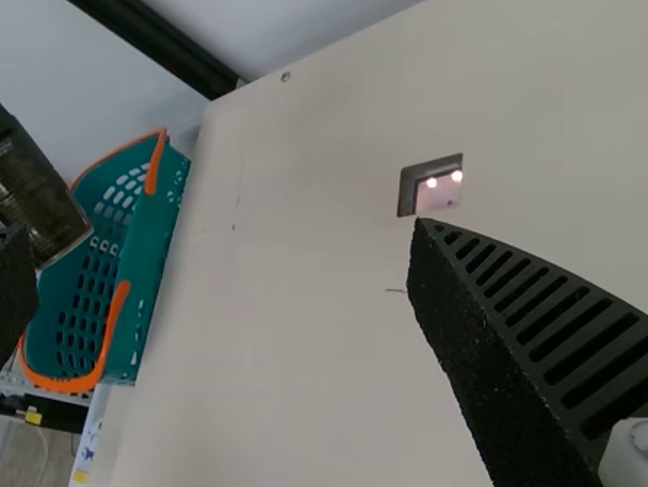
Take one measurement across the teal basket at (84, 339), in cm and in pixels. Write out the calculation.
Physical span: about 38.3 cm
Opposite edges: (70, 392), (133, 143)
Apparent span = sqrt((133 - 70)^2 + (392 - 143)^2) = 257 px
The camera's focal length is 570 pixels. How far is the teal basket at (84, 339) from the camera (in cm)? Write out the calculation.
Distance = focal length * physical span / apparent span = 570 * 38.3 / 257 = 84.9 cm
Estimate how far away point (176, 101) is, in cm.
94.9
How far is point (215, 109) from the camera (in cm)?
82.5
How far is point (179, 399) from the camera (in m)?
0.65
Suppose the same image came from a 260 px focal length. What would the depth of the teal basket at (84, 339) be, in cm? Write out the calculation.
Distance = focal length * physical span / apparent span = 260 * 38.3 / 257 = 38.7 cm
